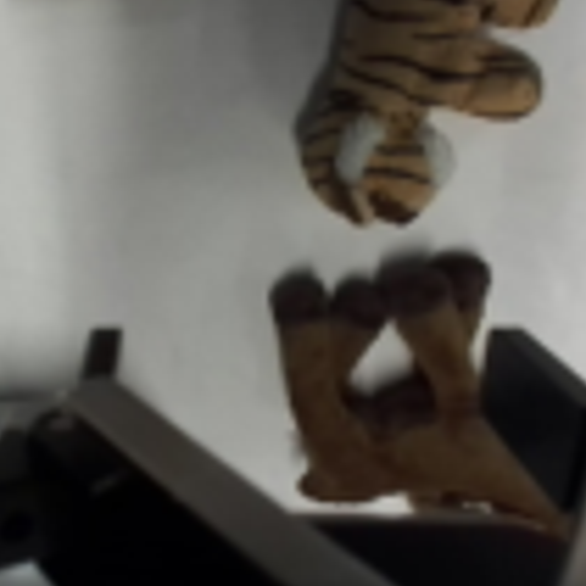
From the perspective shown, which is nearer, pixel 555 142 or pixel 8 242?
pixel 8 242

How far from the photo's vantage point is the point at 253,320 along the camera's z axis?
38.7cm

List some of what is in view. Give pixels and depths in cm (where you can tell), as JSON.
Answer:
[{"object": "larger dark-brown plush", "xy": [382, 387], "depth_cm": 41.0}, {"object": "black linkage", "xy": [103, 488]}, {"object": "tiger", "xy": [421, 41], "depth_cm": 28.4}]

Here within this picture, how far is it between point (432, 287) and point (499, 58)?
11.8 centimetres

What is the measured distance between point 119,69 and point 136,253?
3.85 inches

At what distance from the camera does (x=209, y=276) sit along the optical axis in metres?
0.371

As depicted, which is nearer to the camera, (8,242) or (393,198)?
(393,198)

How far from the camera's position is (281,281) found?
0.379 metres

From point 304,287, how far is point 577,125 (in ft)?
0.524

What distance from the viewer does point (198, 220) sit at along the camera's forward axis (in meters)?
0.356

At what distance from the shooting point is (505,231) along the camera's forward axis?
0.388 metres

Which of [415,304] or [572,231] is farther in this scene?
[572,231]

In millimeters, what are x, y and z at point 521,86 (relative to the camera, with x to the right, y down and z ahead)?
(91, -85, 291)

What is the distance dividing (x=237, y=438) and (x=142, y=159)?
182 millimetres

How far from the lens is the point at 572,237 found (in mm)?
396

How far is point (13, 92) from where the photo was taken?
1.023 feet

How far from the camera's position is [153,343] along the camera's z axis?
15.07 inches

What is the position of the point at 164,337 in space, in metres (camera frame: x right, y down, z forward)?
(-0.074, 0.026, 0.382)
